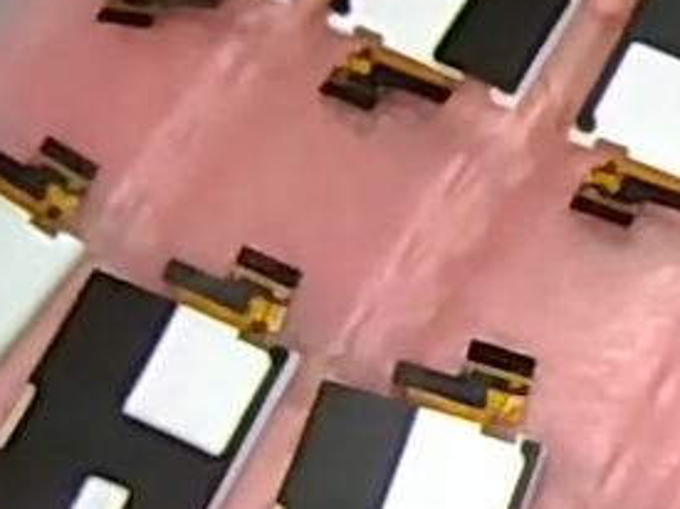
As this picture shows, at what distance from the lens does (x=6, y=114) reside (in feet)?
0.862

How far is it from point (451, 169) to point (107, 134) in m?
0.055

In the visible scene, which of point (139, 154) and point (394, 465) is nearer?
point (394, 465)

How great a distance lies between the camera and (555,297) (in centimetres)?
24.0

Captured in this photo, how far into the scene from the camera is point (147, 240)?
252 mm

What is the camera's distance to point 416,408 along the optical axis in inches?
9.16

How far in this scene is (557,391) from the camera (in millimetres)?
233

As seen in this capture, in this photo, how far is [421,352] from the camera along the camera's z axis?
239mm

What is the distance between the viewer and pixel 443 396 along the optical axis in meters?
0.234

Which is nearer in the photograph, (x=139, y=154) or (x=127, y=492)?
(x=127, y=492)

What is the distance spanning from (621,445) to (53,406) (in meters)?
0.085

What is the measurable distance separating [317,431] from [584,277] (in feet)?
0.156

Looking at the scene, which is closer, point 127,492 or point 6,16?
point 127,492

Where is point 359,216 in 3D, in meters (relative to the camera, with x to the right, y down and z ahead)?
(0.003, -0.006, 0.250)

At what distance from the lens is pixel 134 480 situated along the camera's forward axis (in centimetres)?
23.6

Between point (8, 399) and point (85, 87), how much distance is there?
0.052 metres

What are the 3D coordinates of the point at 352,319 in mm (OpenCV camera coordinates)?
(2, 10, 243)

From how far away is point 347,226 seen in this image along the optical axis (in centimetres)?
25.0

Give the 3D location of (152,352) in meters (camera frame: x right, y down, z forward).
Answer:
(-0.028, 0.015, 0.243)

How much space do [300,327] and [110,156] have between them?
4.3 cm
